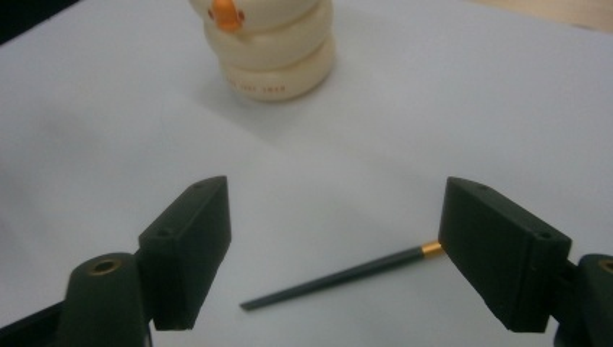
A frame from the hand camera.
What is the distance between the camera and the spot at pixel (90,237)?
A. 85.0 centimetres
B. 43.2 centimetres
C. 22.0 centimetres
C.
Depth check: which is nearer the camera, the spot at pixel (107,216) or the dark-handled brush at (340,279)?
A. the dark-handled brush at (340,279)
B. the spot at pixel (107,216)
A.
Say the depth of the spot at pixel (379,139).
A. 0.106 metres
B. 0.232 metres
B.
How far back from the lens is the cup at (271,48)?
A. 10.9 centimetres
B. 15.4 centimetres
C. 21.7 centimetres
C.
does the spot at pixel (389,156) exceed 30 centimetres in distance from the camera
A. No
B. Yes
A.
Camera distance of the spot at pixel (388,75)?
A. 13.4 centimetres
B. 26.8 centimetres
B.
